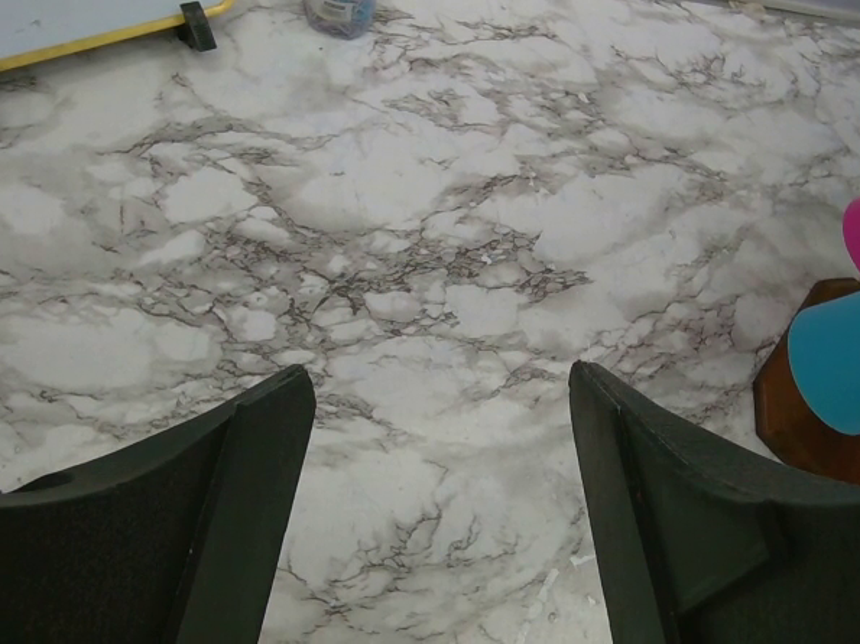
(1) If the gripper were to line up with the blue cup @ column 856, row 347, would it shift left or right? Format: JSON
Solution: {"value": "right"}
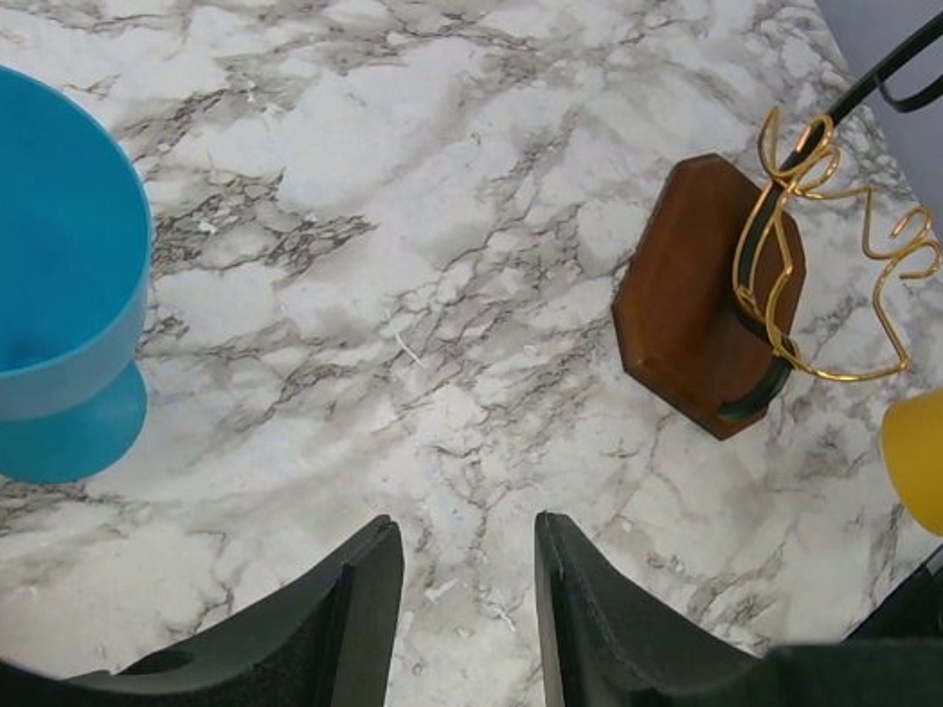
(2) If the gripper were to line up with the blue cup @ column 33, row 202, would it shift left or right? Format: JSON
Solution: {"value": "left"}
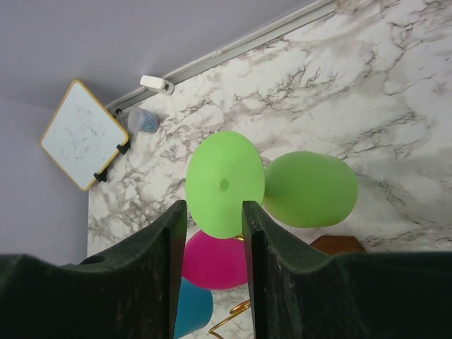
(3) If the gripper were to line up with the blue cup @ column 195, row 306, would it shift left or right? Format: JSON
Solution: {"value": "left"}
